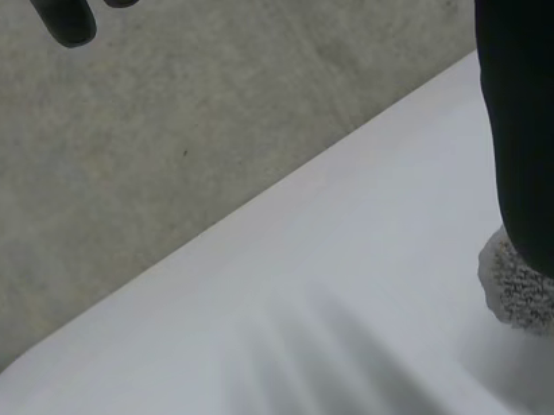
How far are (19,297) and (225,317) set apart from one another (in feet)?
1.110

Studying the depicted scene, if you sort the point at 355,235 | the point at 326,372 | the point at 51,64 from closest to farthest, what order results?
the point at 326,372
the point at 355,235
the point at 51,64

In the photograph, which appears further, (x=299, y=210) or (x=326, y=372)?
(x=299, y=210)

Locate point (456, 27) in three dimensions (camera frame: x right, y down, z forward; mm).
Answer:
(255, -256, 730)

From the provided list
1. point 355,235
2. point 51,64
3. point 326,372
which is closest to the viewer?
point 326,372

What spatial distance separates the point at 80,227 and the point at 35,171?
0.281ft

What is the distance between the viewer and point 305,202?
592 mm

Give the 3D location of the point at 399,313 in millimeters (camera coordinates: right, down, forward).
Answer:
(78, 67, 342)

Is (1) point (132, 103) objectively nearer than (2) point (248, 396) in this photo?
No

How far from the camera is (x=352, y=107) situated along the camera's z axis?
718 millimetres

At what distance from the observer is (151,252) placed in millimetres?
693

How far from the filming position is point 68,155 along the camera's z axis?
644 mm

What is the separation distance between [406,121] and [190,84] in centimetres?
27.2

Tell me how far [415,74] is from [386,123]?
0.107 meters

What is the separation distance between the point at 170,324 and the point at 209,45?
34.5cm

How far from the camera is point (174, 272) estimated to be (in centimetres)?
63.1

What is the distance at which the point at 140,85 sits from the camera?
64.6 centimetres

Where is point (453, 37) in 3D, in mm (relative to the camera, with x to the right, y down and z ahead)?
(252, -243, 733)

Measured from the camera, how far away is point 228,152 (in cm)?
69.1

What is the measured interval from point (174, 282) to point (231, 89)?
9.92 inches

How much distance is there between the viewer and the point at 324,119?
2.337 feet

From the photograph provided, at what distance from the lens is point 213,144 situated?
0.683 m

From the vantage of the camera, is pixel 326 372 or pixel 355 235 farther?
pixel 355 235
